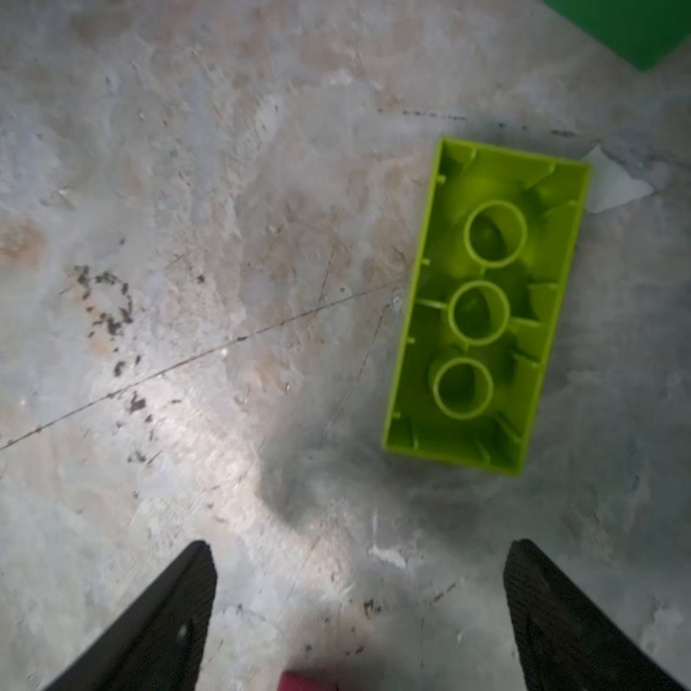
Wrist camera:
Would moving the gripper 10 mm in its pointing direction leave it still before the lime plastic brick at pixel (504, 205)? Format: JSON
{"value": true}
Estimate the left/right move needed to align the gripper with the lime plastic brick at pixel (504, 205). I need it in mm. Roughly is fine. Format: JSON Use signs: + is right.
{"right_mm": 32}
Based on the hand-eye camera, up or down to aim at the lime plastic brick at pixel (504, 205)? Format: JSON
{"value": "up"}
